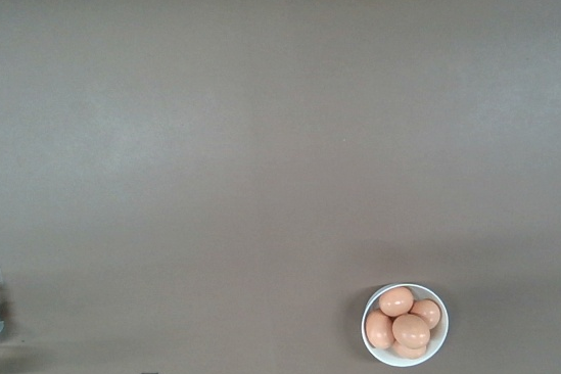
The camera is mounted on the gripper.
With the gripper opened to 8 centimetres, will the brown egg at (411,330) fit between the fingers? Answer yes or no.
Yes
